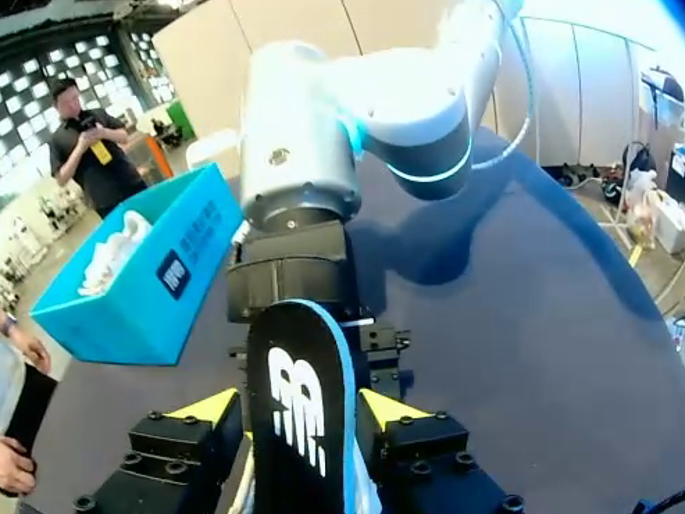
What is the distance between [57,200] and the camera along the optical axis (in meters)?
4.57

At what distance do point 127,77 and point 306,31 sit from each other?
6887mm

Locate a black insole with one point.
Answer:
[300, 454]

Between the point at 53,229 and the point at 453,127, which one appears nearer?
the point at 453,127

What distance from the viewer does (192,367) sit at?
0.31 meters

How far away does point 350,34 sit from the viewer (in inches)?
57.82

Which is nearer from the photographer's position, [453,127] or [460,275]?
[453,127]

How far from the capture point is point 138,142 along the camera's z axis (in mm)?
2615

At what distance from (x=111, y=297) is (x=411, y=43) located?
193.1cm

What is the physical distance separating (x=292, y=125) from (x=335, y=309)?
14.0cm

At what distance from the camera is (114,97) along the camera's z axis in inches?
186.63

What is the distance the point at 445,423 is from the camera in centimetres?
7.9

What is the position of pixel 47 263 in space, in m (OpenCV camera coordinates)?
(-5.918, -0.037, 3.711)

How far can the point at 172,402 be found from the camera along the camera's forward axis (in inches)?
10.86

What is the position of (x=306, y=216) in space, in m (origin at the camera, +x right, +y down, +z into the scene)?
(-0.024, -0.028, 0.200)

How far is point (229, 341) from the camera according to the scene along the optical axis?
0.34 m

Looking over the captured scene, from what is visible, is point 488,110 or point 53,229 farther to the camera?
point 53,229
